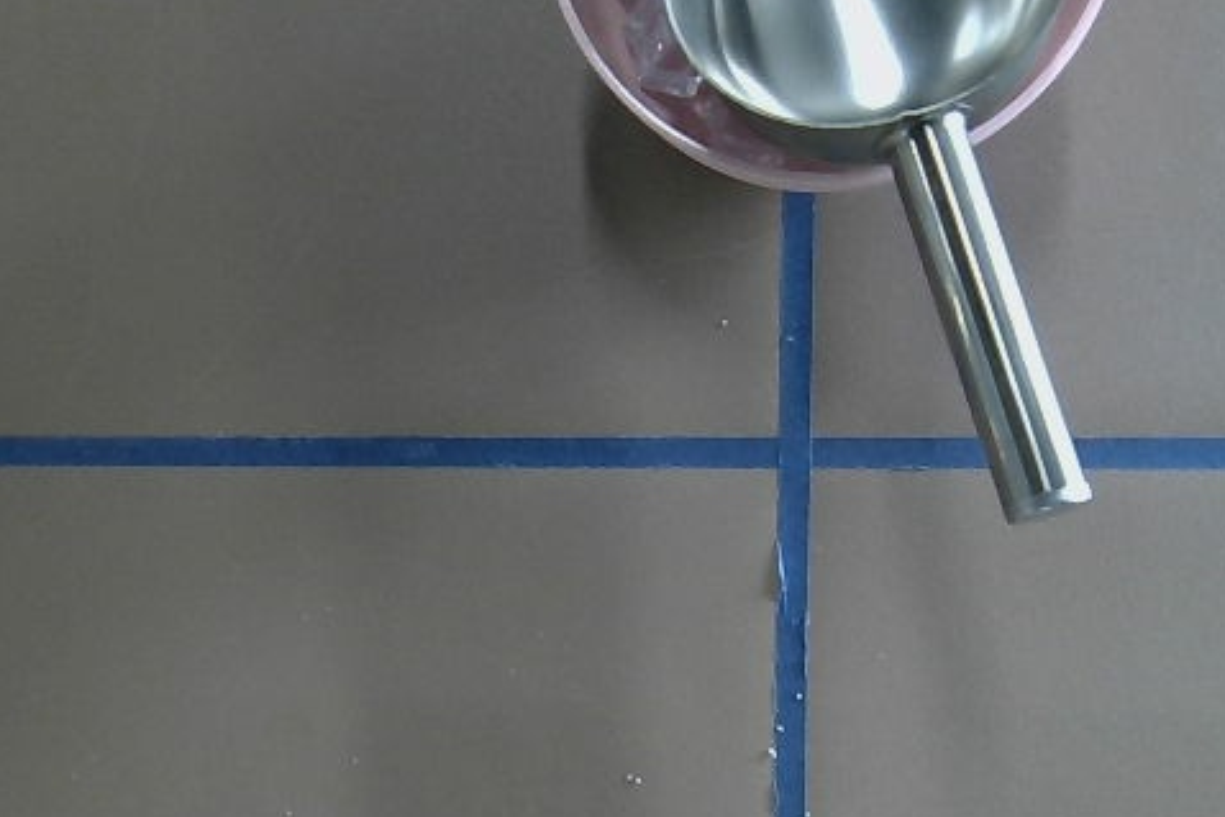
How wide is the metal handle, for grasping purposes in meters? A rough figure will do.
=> 0.02
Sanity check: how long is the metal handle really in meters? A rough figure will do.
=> 0.09
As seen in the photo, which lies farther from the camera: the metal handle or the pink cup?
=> pink cup
